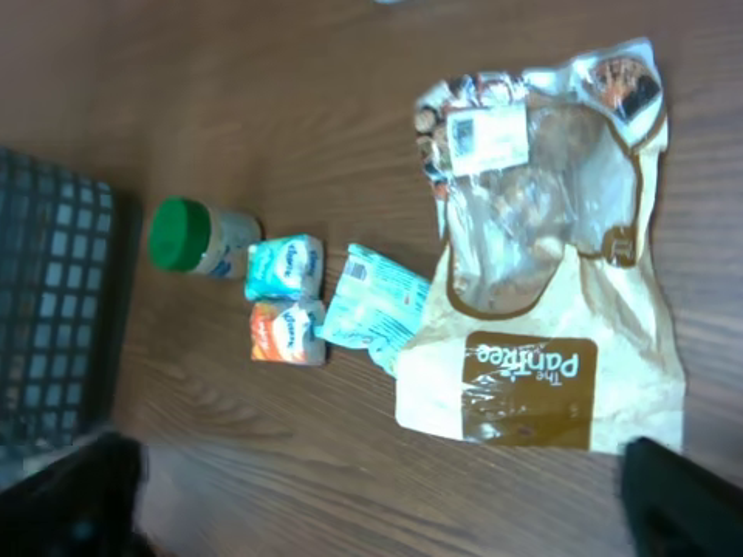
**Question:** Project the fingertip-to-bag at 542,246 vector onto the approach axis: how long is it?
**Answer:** 19.5 centimetres ahead.

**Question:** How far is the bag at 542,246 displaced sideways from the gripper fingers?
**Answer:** It's 8.5 centimetres right.

